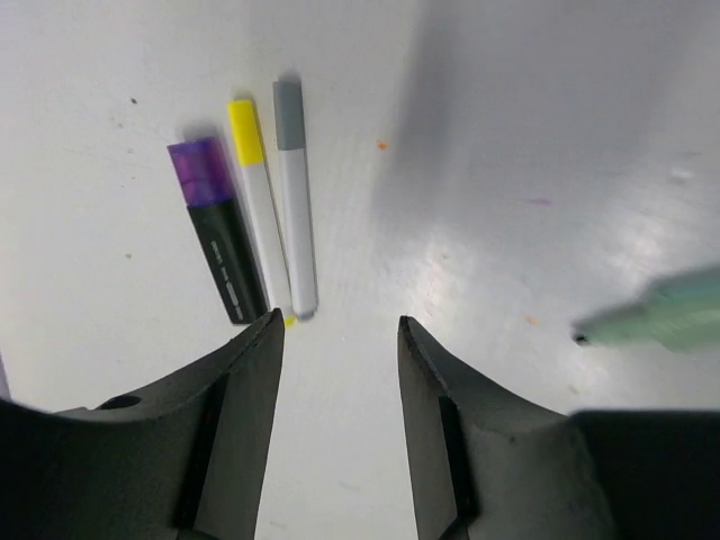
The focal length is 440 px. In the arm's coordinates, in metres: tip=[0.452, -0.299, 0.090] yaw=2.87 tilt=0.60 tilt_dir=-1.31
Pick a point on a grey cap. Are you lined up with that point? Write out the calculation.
Grey cap: at (286, 90)
Where the gripper would land, going straight down: (401, 253)
Error right in the picture ~ -0.056 m
Error up in the picture ~ 0.075 m
Picture right, in the arm's axes = (cos(yaw), sin(yaw)) = (cos(2.87), sin(2.87)) = (-0.963, 0.268)
Picture up, in the arm's axes = (-sin(yaw), cos(yaw)) = (-0.268, -0.963)
Move = error right * picture right + error up * picture up = -0.056 * (-0.963, 0.268) + 0.075 * (-0.268, -0.963) = (0.034, -0.087) m
Goal = tip + move = (0.452, -0.299) + (0.034, -0.087) = (0.486, -0.386) m
Length of the move = sqrt(0.034**2 + (-0.087)**2) = 0.093 m
Lined up (within 0.02 m)? 0.093 >= 0.02, so no
